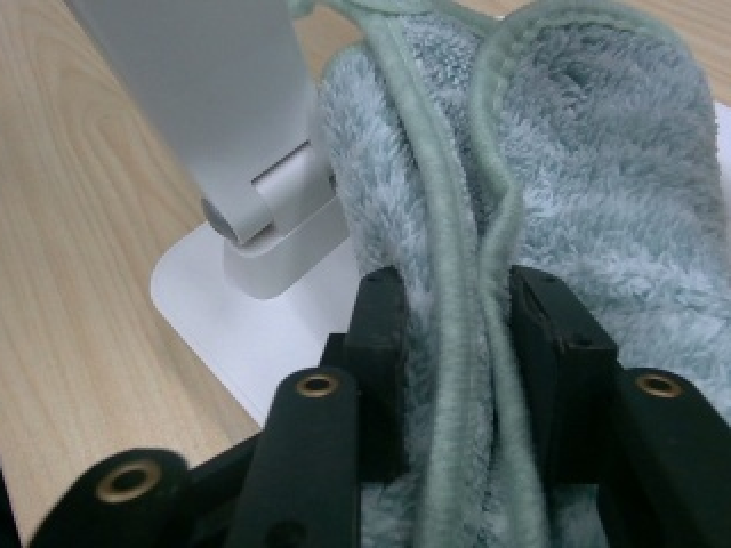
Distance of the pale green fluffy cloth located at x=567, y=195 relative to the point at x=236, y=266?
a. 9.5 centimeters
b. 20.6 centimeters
a.
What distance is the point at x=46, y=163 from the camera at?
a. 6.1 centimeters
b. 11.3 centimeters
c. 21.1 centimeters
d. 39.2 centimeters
c.
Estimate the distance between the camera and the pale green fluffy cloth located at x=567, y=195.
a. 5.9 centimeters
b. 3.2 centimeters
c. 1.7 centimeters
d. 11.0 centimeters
d.
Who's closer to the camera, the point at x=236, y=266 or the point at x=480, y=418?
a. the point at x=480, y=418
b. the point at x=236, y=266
a.
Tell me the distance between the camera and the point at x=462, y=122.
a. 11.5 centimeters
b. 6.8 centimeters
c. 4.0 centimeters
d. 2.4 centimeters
a.
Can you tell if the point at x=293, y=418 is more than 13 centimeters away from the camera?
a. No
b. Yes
a.
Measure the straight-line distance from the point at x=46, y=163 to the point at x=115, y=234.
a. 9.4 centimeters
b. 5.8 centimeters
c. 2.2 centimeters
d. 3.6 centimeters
b.
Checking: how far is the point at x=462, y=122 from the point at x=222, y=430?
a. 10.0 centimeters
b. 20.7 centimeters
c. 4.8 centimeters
a.
